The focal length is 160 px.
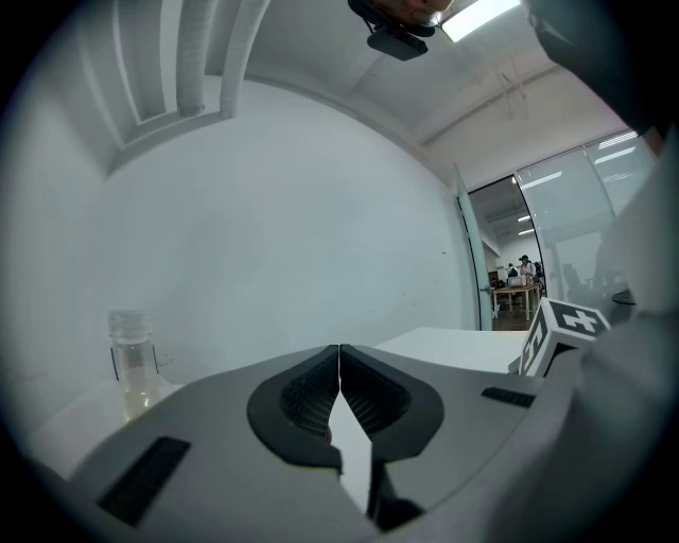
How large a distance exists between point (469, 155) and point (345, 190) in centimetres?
249.4

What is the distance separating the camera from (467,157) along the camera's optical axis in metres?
1.743

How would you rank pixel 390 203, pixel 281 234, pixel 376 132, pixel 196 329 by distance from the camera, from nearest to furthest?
1. pixel 196 329
2. pixel 281 234
3. pixel 390 203
4. pixel 376 132

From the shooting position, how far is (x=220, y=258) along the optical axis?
481 millimetres

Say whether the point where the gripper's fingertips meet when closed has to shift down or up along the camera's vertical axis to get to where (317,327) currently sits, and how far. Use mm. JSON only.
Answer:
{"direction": "down", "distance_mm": 181}

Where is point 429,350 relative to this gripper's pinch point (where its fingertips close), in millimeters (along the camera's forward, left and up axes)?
(373, -301, -226)

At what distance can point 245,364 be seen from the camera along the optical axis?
46.9 centimetres

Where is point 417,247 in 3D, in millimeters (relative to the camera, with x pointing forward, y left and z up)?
(1107, -568, 170)

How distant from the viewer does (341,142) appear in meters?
0.873

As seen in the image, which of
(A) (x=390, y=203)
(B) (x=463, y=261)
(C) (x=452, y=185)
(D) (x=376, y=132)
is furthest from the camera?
(C) (x=452, y=185)

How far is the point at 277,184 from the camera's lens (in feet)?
2.049

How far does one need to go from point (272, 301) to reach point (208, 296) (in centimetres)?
22.3

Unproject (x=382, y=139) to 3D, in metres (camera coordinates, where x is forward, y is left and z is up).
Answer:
(1.158, -0.373, 1.161)

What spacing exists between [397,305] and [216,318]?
2.873 ft

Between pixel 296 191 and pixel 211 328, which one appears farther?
pixel 296 191

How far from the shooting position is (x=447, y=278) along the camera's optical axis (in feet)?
4.305

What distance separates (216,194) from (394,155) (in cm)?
139.1

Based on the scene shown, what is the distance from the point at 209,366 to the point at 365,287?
2.395 ft

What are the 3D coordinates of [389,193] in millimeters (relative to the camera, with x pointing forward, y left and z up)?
(1040, -350, 545)

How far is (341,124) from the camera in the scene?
2.993ft

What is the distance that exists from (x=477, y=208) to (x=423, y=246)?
184.5cm

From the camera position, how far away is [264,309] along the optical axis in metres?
0.541

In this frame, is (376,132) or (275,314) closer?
(275,314)

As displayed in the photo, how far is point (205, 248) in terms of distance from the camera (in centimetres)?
45.5

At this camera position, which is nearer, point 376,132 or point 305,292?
point 305,292

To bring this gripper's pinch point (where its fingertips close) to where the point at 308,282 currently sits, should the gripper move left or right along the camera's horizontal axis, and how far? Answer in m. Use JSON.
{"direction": "left", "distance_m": 0.139}

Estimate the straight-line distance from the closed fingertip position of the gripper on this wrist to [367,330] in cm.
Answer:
71.1
